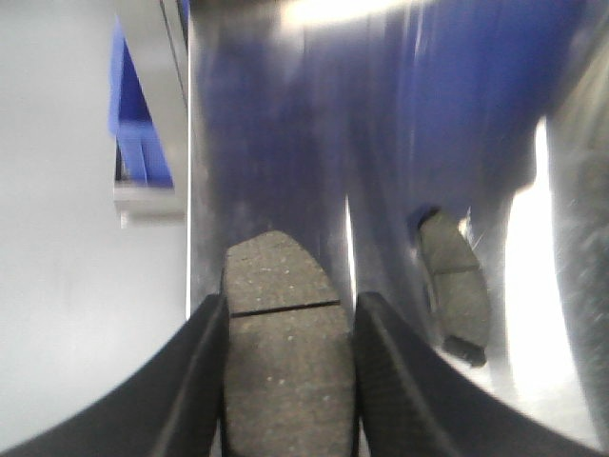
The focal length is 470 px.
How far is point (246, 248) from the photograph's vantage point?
0.138 m

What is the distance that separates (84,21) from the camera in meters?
1.768

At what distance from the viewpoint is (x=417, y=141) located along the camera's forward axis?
41.0cm

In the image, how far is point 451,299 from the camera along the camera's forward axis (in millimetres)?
321

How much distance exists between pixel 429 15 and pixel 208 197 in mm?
319

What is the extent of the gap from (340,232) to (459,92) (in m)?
0.196

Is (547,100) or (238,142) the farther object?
(547,100)

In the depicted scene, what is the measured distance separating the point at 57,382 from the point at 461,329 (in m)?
1.049

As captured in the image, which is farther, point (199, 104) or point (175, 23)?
point (175, 23)

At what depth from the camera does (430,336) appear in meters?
0.314

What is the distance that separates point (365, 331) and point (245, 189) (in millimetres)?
281

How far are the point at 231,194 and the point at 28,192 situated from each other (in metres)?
1.217

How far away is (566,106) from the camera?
1.442 feet

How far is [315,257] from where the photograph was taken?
34.5 centimetres

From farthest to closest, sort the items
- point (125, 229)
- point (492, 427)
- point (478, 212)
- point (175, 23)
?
point (125, 229), point (175, 23), point (478, 212), point (492, 427)

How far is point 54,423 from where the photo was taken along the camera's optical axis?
1012 mm

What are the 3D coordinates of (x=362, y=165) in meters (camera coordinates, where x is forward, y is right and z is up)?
(0.393, 0.058, 0.035)

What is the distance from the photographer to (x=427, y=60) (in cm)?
46.8

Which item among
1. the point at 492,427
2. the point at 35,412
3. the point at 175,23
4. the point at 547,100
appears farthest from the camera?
the point at 35,412

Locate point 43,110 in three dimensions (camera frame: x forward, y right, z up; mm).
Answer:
(1528, -806, 312)

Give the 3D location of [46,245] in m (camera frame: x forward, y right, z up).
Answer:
(1.270, -0.663, -0.102)

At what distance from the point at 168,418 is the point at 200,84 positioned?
0.403m

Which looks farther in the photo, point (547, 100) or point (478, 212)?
point (547, 100)
